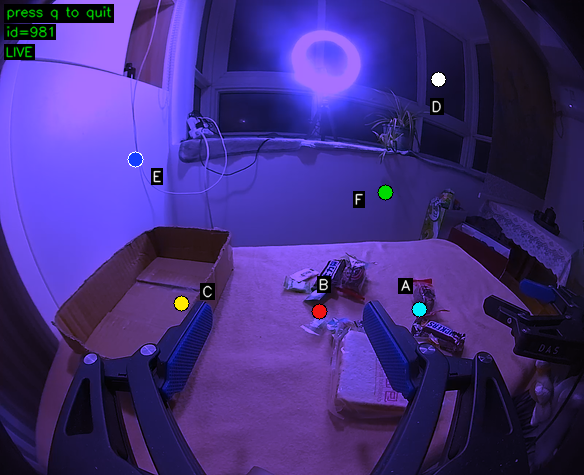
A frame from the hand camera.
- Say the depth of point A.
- 10.9 in
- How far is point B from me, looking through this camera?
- 11.5 in
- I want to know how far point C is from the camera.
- 11.0 in
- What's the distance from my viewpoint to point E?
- 17.3 in
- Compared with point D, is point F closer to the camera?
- yes
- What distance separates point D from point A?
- 82.6 in
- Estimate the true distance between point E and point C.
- 16.0 in
